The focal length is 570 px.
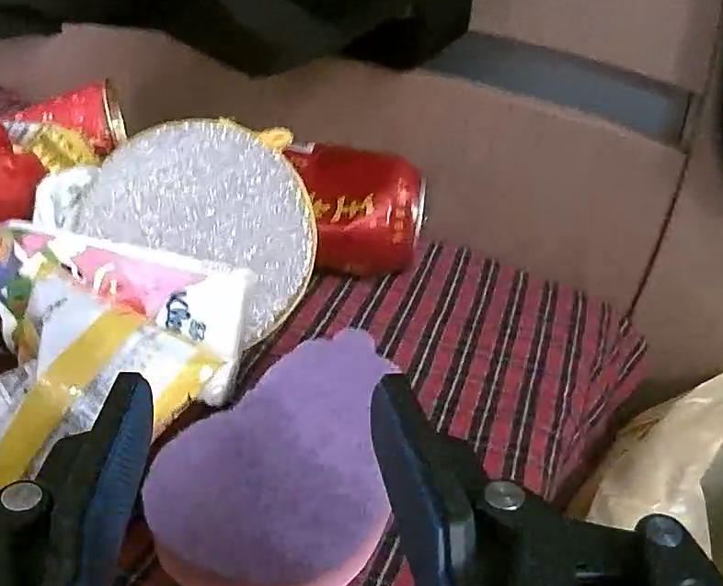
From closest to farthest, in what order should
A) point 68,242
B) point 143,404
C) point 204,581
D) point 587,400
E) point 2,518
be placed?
point 2,518, point 143,404, point 204,581, point 68,242, point 587,400

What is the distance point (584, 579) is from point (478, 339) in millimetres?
191

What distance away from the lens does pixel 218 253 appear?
0.231 metres

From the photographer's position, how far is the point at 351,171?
273 mm

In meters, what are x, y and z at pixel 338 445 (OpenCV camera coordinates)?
(-0.006, 0.048, 0.172)

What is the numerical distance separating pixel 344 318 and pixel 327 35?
0.433 ft

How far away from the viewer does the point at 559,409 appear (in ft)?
0.760

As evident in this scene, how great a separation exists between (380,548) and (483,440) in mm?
63

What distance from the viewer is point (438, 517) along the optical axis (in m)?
0.080

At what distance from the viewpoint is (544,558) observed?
6.9 centimetres

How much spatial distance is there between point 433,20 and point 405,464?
210 mm

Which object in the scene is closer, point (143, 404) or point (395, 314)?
point (143, 404)

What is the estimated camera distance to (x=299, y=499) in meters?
0.156

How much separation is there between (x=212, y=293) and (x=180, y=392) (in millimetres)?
44

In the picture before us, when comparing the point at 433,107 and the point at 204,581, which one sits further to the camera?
the point at 433,107

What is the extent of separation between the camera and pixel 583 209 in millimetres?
274

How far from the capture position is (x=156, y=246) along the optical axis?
0.741 feet

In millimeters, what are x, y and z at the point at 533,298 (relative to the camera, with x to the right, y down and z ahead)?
(89, 4, 282)

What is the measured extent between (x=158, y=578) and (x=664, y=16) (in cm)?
29.5

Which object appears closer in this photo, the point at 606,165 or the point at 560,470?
the point at 560,470

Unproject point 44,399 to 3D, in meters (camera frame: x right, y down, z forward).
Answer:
(-0.095, 0.035, 0.150)

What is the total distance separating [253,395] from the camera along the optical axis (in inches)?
7.30

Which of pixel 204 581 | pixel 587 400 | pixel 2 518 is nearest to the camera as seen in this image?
pixel 2 518
